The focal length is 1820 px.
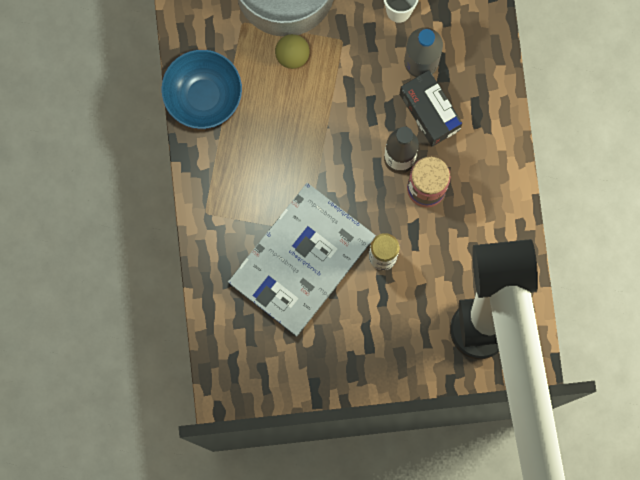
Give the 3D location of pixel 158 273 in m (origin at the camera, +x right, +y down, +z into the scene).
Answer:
(-0.365, 0.076, 4.105)

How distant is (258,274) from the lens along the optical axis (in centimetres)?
345.1

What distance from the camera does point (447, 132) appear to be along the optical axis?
344.6 centimetres

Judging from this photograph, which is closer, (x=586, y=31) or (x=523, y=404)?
(x=523, y=404)

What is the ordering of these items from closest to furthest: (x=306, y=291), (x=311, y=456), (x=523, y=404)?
(x=523, y=404) → (x=306, y=291) → (x=311, y=456)

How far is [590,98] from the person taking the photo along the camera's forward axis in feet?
13.645

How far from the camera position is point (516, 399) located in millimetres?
2903

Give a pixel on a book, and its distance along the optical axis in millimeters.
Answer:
(301, 259), 3455 millimeters

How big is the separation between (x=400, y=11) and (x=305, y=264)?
533mm

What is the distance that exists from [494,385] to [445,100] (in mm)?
549

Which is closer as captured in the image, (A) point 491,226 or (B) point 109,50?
(A) point 491,226

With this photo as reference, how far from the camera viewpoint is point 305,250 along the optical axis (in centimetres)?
345.7

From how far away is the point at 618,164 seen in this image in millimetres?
4137

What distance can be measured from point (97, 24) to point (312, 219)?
989 mm

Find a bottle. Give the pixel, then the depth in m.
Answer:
(401, 150), 3.333 m

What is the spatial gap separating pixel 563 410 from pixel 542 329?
0.647m

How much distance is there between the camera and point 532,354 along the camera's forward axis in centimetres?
289.6

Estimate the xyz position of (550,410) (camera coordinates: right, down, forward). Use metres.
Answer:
(0.369, 0.273, 2.912)

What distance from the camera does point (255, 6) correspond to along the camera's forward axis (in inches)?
139.56
